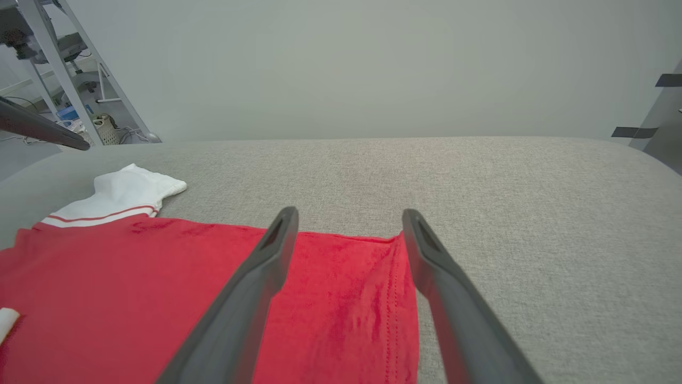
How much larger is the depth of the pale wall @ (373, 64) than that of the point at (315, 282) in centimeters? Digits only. 28.7
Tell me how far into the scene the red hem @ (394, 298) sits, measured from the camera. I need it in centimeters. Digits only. 17.0
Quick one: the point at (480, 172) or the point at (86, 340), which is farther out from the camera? point at (480, 172)
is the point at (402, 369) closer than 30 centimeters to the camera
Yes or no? Yes
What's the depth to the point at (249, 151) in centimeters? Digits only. 39.7
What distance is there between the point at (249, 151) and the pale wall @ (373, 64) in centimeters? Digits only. 28.7
